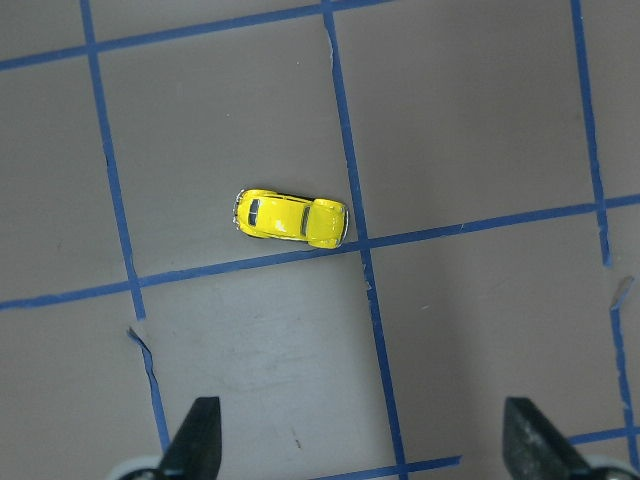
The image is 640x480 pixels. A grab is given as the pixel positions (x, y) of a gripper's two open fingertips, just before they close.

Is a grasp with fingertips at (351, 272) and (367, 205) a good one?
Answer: No

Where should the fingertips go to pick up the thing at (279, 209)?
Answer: [[285, 248], [295, 186]]

